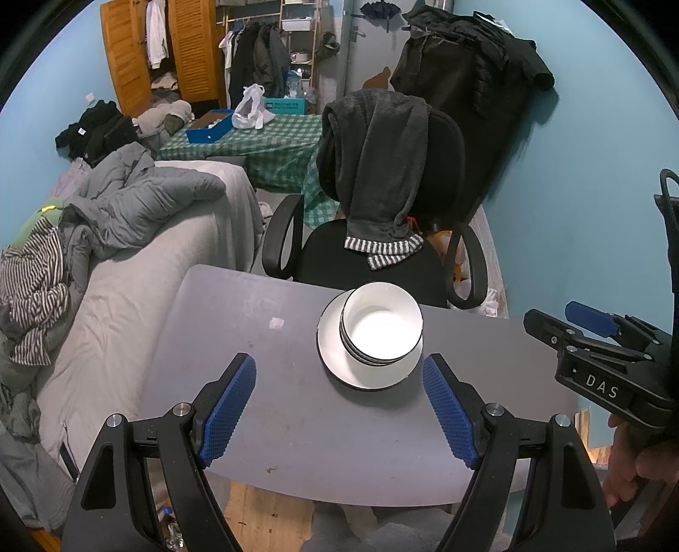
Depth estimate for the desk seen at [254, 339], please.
41.1 centimetres

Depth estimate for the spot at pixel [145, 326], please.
62.2 centimetres

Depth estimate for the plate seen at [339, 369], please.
35.1 centimetres

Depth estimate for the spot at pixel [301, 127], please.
132.0 centimetres

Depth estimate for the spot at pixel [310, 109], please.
164.1 centimetres

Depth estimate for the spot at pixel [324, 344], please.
37.1 centimetres

